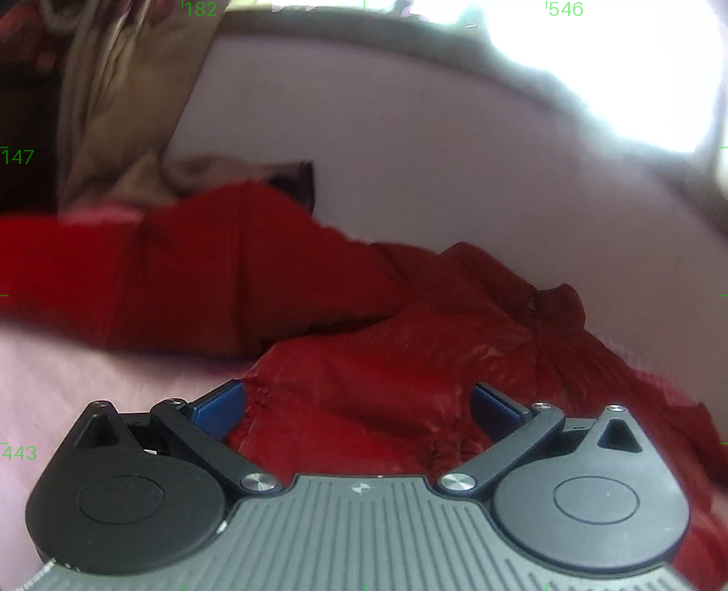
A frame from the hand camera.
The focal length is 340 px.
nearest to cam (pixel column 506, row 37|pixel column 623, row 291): Pixel column 506, row 37.
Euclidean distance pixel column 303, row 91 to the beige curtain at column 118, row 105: 0.374 m.
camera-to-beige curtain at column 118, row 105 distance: 0.439 m.
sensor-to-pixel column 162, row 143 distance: 0.567 m.
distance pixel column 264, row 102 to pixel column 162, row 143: 0.238 m.
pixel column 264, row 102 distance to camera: 0.565 m.
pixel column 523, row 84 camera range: 0.479 m.
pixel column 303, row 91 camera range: 0.547 m.
